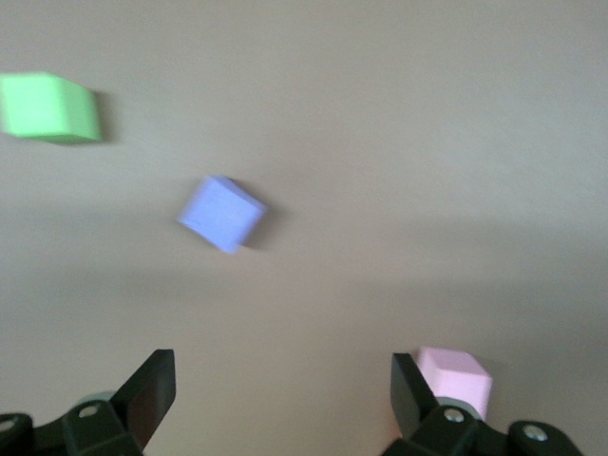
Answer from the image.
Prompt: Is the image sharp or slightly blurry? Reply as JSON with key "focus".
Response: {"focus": "slightly blurry"}

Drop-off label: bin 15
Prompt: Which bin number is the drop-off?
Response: Bin 15

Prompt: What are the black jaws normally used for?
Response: Gripping and picking up objects

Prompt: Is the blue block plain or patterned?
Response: Plain

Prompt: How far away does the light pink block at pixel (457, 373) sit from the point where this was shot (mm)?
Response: 404 millimetres.

